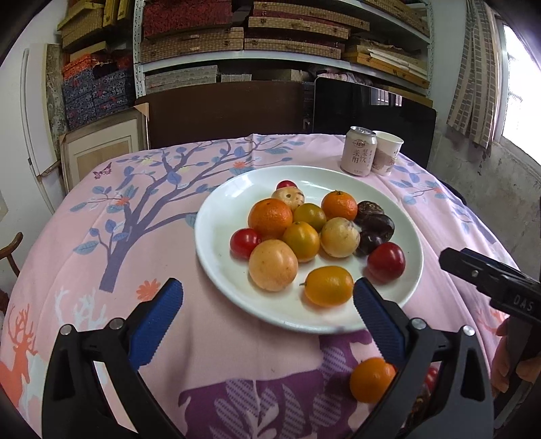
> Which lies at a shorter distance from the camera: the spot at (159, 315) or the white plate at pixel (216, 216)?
the spot at (159, 315)
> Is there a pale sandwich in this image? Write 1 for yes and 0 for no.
0
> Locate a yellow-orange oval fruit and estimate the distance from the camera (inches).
(329, 285), 6.0 inches
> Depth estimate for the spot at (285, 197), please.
9.6 inches
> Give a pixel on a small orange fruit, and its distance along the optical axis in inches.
(372, 380), 3.8 inches
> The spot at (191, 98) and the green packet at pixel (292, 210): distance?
I can't answer that: there isn't a green packet in the photo.
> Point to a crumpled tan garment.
I can't find the crumpled tan garment in this picture.
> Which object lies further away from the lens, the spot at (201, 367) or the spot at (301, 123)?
the spot at (301, 123)
